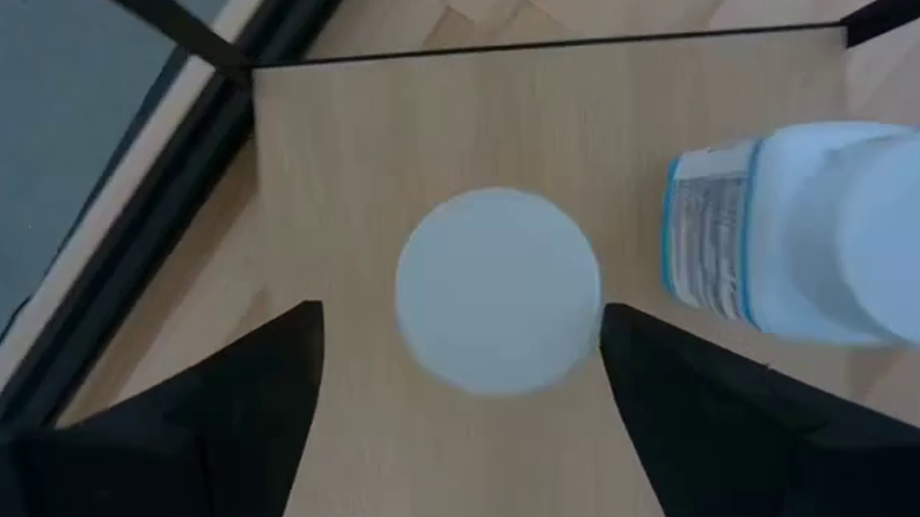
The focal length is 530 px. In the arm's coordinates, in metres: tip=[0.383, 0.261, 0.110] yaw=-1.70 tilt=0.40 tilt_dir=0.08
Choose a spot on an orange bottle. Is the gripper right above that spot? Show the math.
Orange bottle: pixel (496, 287)
Where the gripper would land: (474, 330)
Gap right in the picture ≈ 0.005 m
Gap up in the picture ≈ 0.009 m
Picture right, in the arm's axes = (cos(yaw), sin(yaw)) = (cos(-1.70), sin(-1.70)) = (-0.129, -0.992)
Picture up, in the arm's axes = (-sin(yaw), cos(yaw)) = (0.992, -0.129)
Move = gap right * picture right + gap up * picture up = 0.005 * (-0.129, -0.992) + 0.009 * (0.992, -0.129) = (0.008, -0.006) m
Target = tip + move = (0.383, 0.261) + (0.008, -0.006) = (0.391, 0.255) m
Distance to move = sqrt(0.008^2 + (-0.006)^2) = 0.010 m
Lined up (within 0.02 m)? 0.010 < 0.02, so yes
